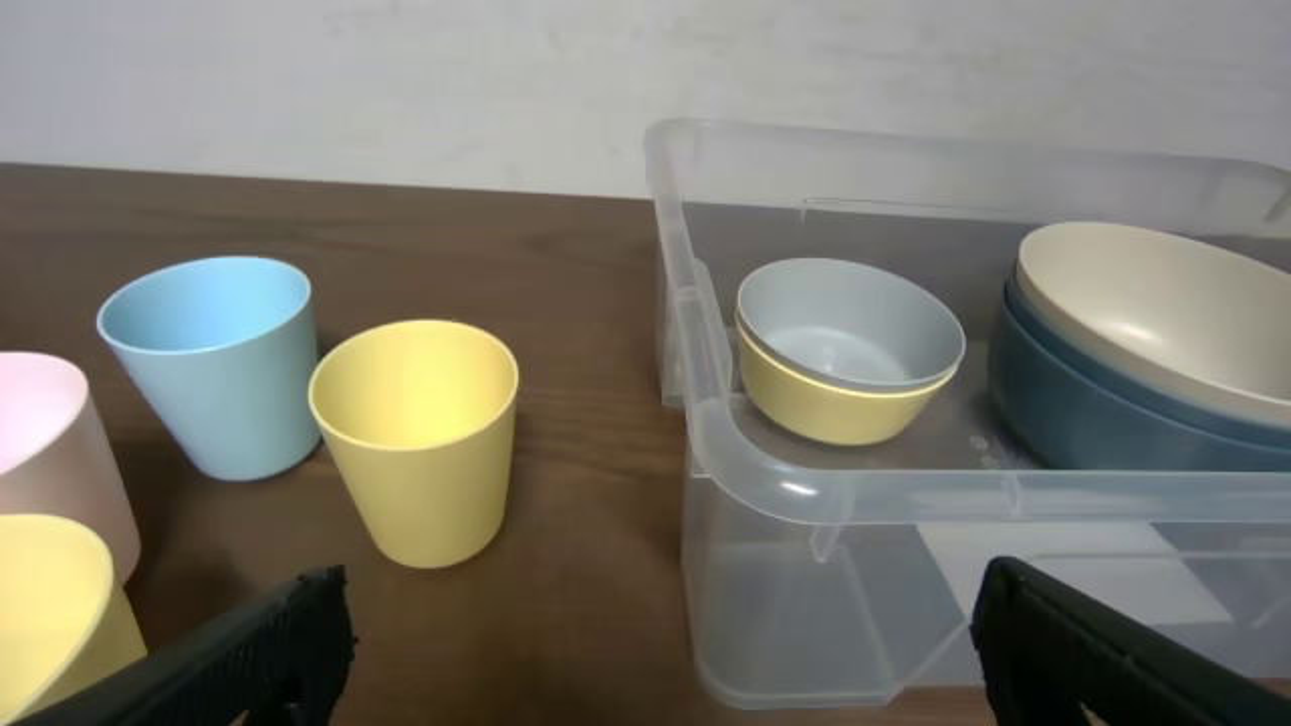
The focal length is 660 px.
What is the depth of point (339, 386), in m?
0.253
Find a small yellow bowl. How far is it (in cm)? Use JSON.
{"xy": [840, 416], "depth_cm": 32.7}
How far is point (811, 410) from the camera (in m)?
0.330
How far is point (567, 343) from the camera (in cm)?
42.2
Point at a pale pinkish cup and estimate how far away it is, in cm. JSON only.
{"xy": [61, 476], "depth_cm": 21.2}
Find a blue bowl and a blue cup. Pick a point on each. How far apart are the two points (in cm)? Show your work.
Blue bowl: pixel (1086, 430), depth ≈ 30.8 cm
Blue cup: pixel (208, 323), depth ≈ 31.0 cm
Gap in the image plane ≈ 42.1 cm
Depth gap = 31.0 - 30.8 = 0.2 cm
Total distance = sqrt(gap in the image plane^2 + depth gap^2) = sqrt(42.1^2 + 0.2^2) = 42.1 cm
